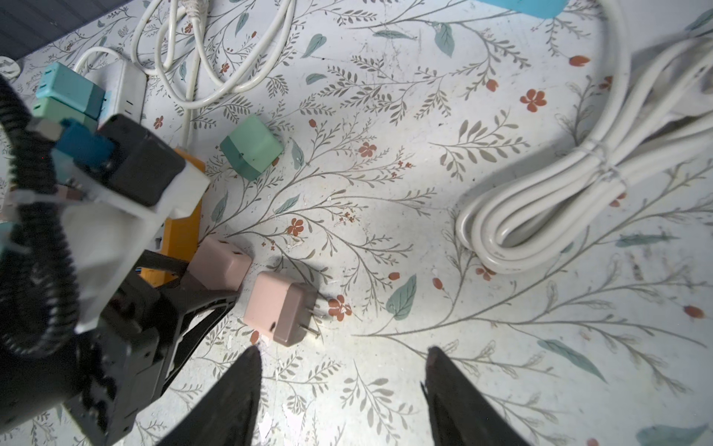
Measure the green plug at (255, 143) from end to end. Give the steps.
Physical size: about 4.6 cm
Edges: (232, 166), (269, 130)
Apparent size = sqrt((269 - 232)^2 + (166 - 130)^2) = 52 px
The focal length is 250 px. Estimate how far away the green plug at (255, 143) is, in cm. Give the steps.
Depth = focal length * physical size / apparent size = 250 * 4.6 / 52 = 22.1 cm
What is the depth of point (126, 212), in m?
0.121
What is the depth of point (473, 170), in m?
0.192
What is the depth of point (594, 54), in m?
0.183
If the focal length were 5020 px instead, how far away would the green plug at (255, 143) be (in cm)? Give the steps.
Depth = focal length * physical size / apparent size = 5020 * 4.6 / 52 = 444.1 cm
